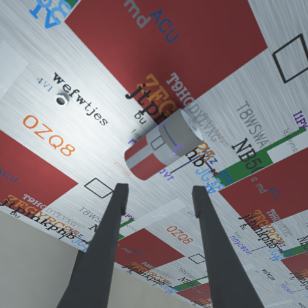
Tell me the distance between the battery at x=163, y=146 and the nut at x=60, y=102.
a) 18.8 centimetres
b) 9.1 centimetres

b

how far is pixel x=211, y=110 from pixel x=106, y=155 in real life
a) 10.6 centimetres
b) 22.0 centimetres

a

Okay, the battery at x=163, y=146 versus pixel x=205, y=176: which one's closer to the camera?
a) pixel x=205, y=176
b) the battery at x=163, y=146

b

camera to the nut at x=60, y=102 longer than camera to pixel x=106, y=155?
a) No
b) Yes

a

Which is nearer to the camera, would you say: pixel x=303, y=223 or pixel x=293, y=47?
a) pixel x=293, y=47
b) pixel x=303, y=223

a

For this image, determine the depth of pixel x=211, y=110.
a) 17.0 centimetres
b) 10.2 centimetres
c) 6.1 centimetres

a

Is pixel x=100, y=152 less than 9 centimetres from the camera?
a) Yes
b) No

b

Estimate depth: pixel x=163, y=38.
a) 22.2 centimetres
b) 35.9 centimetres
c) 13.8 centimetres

c

